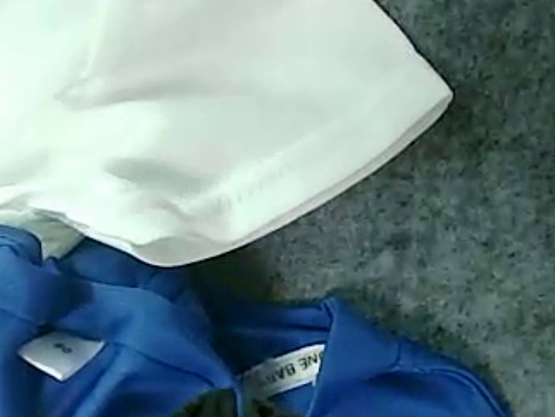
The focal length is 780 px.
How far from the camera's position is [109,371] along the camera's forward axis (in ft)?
0.611

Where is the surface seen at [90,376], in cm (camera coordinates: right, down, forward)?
(-4.6, 4.1, 18.8)

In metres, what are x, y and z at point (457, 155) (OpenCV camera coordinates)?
(0.049, -0.014, 0.216)

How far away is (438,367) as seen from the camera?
0.678 feet

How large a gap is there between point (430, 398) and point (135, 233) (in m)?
0.093

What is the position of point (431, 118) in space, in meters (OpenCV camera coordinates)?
(0.041, -0.024, 0.209)

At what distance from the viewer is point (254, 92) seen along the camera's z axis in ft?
0.703

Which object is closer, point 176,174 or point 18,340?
point 18,340

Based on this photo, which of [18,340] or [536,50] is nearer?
[18,340]

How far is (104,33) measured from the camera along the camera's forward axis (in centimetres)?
20.8

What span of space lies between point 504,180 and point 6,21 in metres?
0.141

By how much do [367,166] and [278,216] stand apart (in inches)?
1.08

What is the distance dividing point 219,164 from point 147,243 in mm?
34

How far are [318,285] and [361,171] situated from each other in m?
0.036

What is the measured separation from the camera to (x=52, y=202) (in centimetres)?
19.4

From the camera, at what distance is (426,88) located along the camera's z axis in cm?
20.7

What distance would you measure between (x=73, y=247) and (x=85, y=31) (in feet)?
0.187

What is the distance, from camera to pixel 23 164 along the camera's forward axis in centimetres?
21.7

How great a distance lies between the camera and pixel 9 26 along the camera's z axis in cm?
21.4

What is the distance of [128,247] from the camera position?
0.189 meters
